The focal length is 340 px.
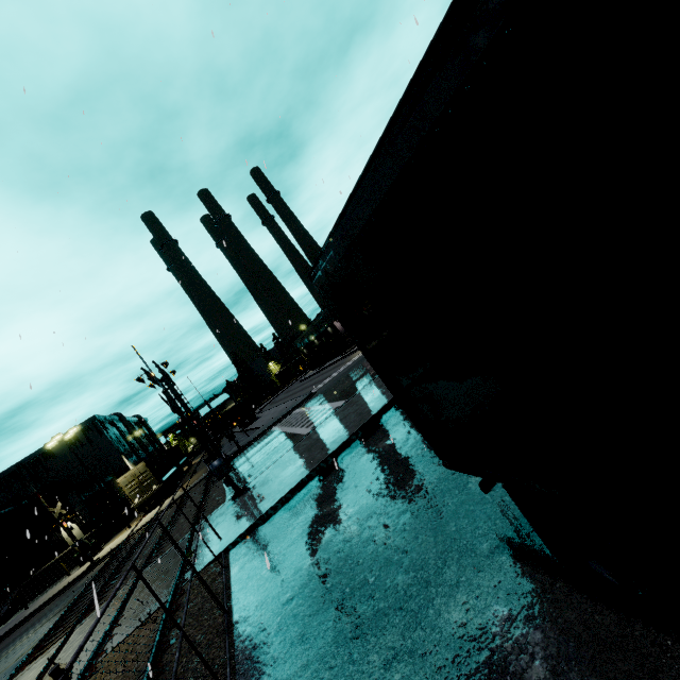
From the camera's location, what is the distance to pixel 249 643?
5.04 meters

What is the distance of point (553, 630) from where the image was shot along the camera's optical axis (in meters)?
3.00

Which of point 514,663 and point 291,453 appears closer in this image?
point 514,663

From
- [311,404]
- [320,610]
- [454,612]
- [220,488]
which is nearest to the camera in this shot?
[454,612]

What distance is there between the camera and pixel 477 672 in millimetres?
3094

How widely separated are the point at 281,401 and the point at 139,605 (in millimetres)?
48927

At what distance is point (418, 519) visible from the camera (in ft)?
18.5

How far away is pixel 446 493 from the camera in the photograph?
226 inches

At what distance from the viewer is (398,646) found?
380 cm

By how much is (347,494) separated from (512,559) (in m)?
4.86

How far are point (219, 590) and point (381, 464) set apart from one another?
14.4 feet

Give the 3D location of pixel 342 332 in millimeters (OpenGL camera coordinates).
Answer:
(428, 1285, -54844)

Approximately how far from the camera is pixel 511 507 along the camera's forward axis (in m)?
4.55

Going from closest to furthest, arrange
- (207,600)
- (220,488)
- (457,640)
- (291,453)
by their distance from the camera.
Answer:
(457,640)
(207,600)
(291,453)
(220,488)

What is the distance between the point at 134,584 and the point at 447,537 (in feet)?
39.1

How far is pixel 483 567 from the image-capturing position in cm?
401

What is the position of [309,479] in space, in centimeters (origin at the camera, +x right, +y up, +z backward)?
(-90, -415, -1010)

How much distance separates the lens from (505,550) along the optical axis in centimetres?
403

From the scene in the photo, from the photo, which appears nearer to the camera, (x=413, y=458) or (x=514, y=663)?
(x=514, y=663)

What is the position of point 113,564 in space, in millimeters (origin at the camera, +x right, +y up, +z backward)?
(-12885, -12764, -19312)

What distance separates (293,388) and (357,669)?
6617 cm

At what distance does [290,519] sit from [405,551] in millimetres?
4809

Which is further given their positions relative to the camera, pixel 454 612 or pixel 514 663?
pixel 454 612
